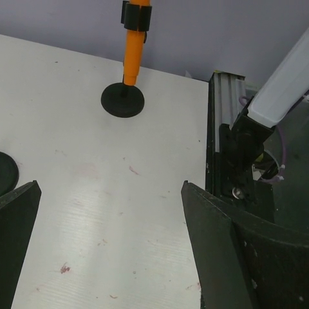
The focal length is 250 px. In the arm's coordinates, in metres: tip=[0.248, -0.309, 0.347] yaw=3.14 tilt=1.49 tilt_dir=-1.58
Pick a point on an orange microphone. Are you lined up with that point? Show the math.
Orange microphone: pixel (134, 48)
Spot straight below the gripper: (97, 282)
Offset right in the picture ≈ 0.045 m
Offset up in the picture ≈ 0.365 m
Picture right, in the arm's axes = (cos(yaw), sin(yaw)) = (cos(3.14), sin(3.14)) = (-1.000, 0.002)
Picture up, in the arm's axes = (-sin(yaw), cos(yaw)) = (-0.002, -1.000)
Move = offset right × picture right + offset up × picture up = 0.045 × (-1.000, 0.002) + 0.365 × (-0.002, -1.000) = (-0.046, -0.365) m
Target = tip + move = (0.248, -0.309) + (-0.046, -0.365) = (0.202, -0.674) m
Length of the move = √((-0.046)² + (-0.365)²) = 0.368 m
Lined up (within 0.02 m)? 0.368 ≥ 0.02, so no
